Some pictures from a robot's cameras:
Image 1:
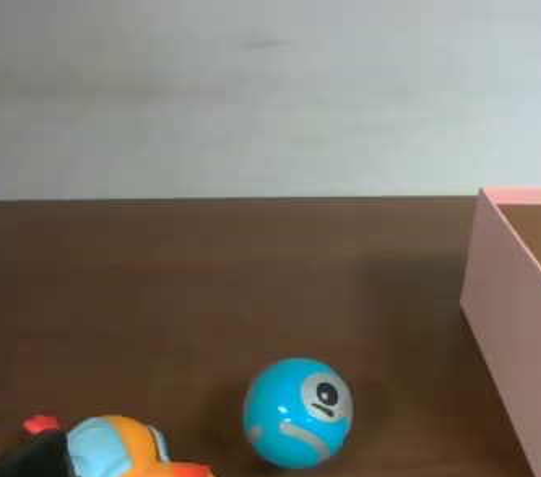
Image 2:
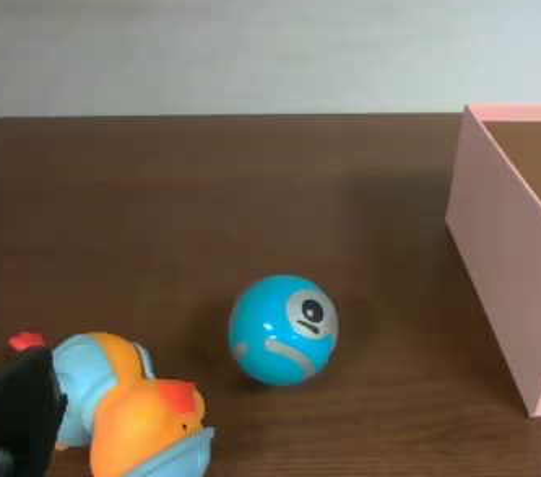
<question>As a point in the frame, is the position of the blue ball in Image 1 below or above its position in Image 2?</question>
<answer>below</answer>
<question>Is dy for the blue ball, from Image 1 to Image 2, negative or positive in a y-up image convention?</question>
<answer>positive</answer>
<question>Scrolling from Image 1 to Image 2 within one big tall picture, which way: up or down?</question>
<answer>down</answer>
